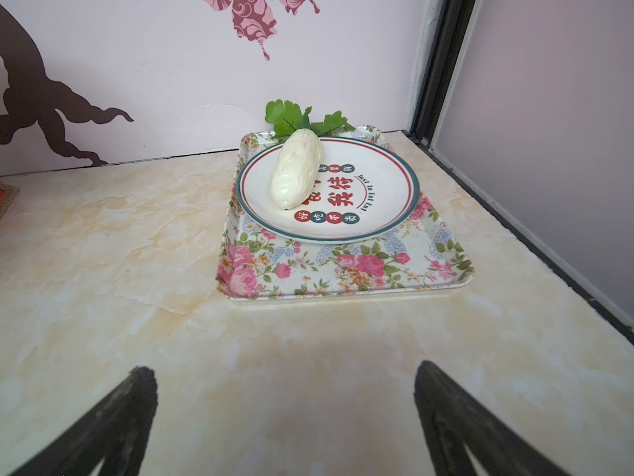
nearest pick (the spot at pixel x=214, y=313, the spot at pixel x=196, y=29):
the spot at pixel x=214, y=313
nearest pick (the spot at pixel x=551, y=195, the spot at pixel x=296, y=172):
the spot at pixel x=296, y=172
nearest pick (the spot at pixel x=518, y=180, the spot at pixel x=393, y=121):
the spot at pixel x=518, y=180
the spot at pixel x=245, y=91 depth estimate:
42.3cm
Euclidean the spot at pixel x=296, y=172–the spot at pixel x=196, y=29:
27.3cm
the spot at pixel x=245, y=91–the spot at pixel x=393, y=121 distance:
28.0cm
